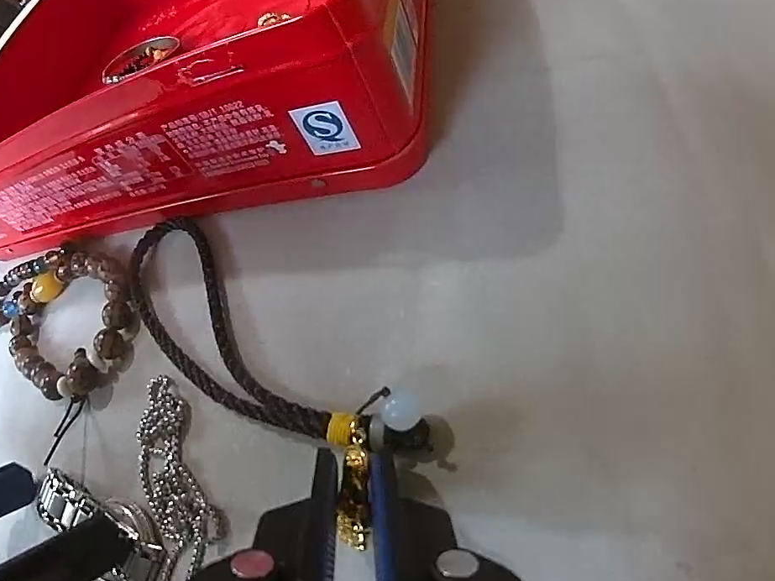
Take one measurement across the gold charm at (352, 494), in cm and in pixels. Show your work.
Actual size: about 3.0 cm
Edges: (352, 426), (352, 546)
Size in pixels = 546 - 426 = 120 px
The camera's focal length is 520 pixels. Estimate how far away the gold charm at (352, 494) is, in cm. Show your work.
Distance from the camera = focal length * actual size / size in pixels = 520 * 3.0 / 120 = 13.0 cm
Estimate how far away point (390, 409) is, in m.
0.121
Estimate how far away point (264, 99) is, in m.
0.128
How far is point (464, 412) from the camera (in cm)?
12.6
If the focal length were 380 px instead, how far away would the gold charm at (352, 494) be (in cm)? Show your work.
Distance from the camera = focal length * actual size / size in pixels = 380 * 3.0 / 120 = 9.5 cm
